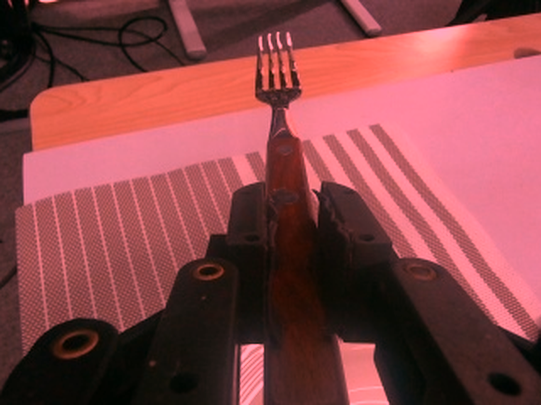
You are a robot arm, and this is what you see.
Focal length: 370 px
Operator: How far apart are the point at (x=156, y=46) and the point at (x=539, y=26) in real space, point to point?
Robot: 114.3 cm or so.
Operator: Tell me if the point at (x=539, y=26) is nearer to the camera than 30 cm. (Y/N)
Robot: N.
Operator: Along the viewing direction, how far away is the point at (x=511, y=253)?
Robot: It's roughly 26.1 cm from the lens.
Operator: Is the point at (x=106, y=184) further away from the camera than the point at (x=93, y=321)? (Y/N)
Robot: Y.
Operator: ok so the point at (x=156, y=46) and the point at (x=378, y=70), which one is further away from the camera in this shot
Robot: The point at (x=156, y=46) is more distant.
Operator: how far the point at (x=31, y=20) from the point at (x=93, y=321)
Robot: My estimate is 157.0 cm.
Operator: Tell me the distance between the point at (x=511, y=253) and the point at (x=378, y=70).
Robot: 22.6 cm or so.
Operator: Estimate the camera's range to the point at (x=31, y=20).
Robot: Looks like 123.7 cm.
